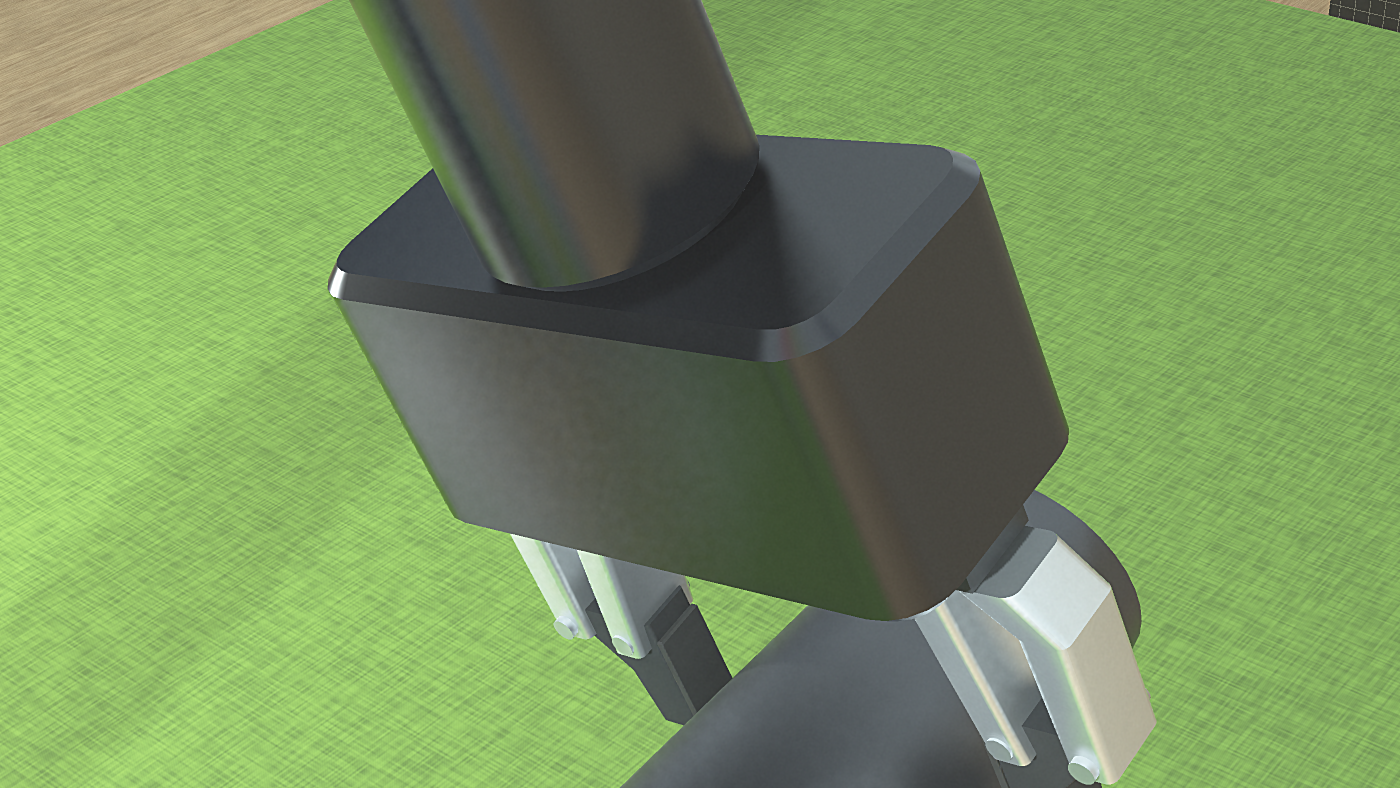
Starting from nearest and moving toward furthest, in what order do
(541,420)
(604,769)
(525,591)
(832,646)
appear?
1. (541,420)
2. (832,646)
3. (604,769)
4. (525,591)

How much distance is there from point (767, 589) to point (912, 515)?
0.103ft

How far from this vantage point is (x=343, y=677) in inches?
38.14

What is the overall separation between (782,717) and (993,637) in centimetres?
4.3

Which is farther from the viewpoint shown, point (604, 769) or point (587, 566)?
point (604, 769)

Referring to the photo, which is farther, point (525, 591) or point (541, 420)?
point (525, 591)

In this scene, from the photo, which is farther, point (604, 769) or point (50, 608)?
point (50, 608)

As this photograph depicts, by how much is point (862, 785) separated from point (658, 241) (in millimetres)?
101

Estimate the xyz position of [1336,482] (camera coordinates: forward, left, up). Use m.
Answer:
(1.063, -0.302, -0.042)

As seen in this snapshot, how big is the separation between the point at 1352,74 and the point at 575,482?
1.206m

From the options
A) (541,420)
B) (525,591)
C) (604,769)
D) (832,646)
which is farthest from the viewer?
(525,591)

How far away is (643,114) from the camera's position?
0.977 ft

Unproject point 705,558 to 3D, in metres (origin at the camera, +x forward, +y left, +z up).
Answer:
(0.329, -0.001, -0.024)

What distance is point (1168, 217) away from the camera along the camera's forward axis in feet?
4.228

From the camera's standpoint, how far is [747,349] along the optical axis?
0.949ft

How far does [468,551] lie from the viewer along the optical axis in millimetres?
1042

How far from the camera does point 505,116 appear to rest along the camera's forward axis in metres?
0.294

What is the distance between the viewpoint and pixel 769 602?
100.2 cm

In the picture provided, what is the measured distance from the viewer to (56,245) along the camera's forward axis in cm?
131.0

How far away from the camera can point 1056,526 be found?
39.5 centimetres

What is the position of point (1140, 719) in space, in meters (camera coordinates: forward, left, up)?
(0.337, -0.066, -0.049)

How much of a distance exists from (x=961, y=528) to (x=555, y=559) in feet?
0.356

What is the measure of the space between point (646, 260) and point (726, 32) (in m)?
1.248
